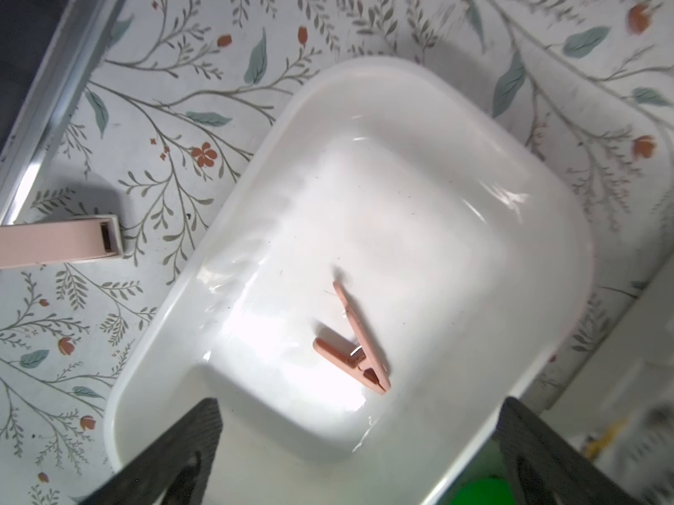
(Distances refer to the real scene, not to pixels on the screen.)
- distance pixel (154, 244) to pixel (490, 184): 217 mm
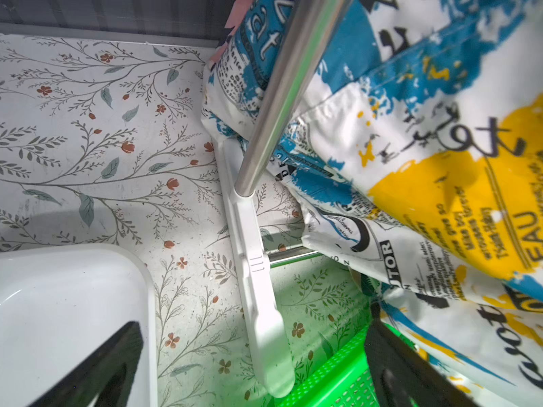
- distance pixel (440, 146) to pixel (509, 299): 106 mm
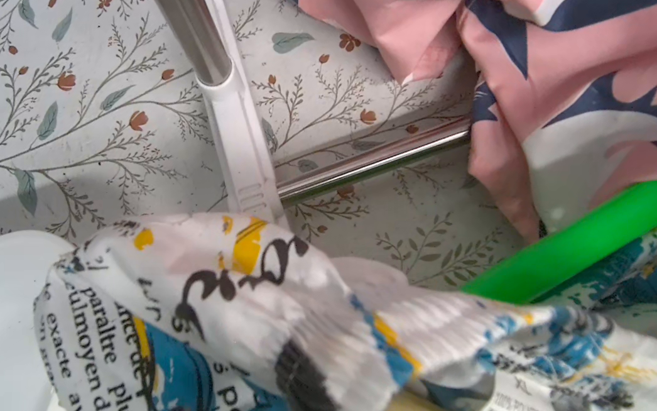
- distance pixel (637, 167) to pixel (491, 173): 63 mm
